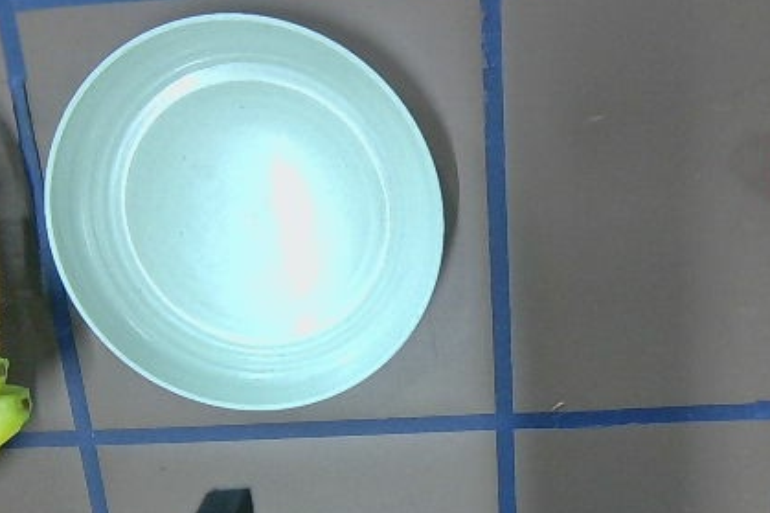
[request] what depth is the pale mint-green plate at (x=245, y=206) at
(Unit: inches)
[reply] approximately 17.3 inches
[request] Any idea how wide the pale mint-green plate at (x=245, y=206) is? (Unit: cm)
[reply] approximately 19.5 centimeters
